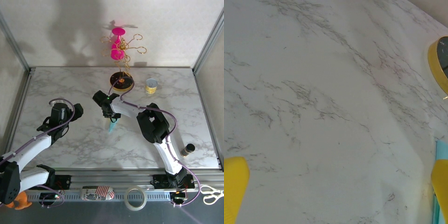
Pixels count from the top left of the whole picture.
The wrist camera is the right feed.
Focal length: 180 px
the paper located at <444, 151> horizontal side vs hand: Right
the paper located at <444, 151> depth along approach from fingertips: 16.7 cm
